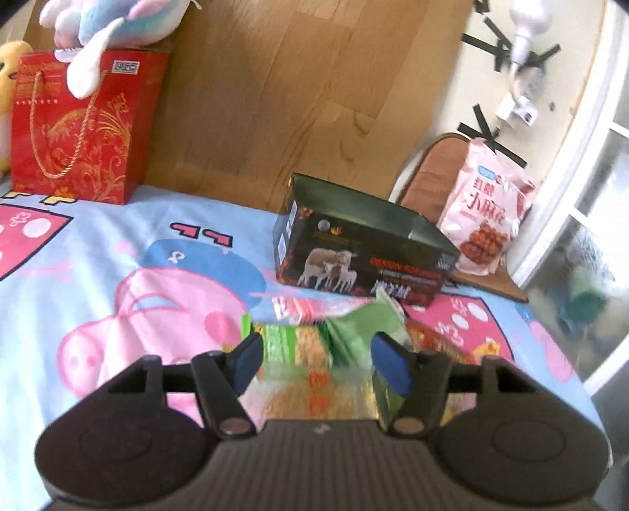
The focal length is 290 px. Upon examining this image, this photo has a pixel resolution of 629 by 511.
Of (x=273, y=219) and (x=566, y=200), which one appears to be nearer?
(x=273, y=219)

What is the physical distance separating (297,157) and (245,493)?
464 millimetres

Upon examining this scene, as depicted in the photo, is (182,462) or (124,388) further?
(124,388)

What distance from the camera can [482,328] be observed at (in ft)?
1.221

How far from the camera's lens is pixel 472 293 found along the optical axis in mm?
461

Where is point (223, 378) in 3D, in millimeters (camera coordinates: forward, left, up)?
(80, 29, -32)

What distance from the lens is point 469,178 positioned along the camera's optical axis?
43.8cm

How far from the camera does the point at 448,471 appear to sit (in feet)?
0.143

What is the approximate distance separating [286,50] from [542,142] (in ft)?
1.995

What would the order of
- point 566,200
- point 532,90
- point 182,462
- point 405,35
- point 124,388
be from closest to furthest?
1. point 182,462
2. point 124,388
3. point 405,35
4. point 532,90
5. point 566,200

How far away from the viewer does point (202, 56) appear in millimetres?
311

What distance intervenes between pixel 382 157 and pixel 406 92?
12.3cm

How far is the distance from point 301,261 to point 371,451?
0.244m

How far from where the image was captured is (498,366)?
8.1 cm

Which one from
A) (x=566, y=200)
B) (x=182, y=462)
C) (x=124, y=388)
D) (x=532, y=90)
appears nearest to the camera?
(x=182, y=462)

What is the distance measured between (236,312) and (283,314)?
42 millimetres

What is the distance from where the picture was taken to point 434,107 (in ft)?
1.344

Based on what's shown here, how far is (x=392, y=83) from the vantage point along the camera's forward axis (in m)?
0.378

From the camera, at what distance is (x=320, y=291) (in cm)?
31.3

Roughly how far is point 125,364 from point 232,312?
0.342 ft

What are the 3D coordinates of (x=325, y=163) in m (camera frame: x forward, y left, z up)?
(0.463, -0.005, 0.177)

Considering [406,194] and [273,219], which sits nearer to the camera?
[273,219]

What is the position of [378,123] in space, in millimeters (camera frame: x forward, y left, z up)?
(423, -91, 236)
